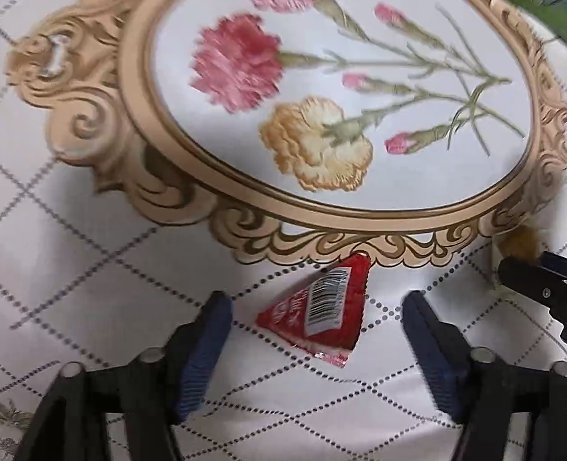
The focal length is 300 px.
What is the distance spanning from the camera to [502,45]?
0.105 meters

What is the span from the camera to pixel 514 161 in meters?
0.119

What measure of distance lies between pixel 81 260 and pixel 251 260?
0.079m

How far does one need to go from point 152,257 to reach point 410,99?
0.126 m

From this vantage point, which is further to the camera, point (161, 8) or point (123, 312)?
point (123, 312)

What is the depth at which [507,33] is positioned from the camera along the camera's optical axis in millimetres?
104

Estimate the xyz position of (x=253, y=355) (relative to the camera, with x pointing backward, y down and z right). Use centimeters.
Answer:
(-13.9, 6.1, -1.6)

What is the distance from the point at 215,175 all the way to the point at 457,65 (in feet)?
0.383

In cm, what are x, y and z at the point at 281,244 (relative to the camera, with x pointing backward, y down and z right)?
(-12.5, 0.6, -0.1)

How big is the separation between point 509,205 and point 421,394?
0.123 metres

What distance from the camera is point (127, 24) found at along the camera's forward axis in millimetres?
91

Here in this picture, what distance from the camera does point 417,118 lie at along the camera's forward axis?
11.0 centimetres

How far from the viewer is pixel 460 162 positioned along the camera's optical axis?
11.6cm

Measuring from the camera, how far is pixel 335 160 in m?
0.114

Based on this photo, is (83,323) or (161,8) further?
(83,323)

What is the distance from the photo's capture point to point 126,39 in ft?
0.304

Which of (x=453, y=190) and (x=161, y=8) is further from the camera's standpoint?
(x=453, y=190)

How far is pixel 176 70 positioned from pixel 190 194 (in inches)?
1.94

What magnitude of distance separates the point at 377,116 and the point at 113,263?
0.127 m

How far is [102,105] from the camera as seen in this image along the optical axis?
0.325 feet

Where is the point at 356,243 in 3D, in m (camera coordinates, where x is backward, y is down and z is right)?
(-0.126, 0.005, 0.031)
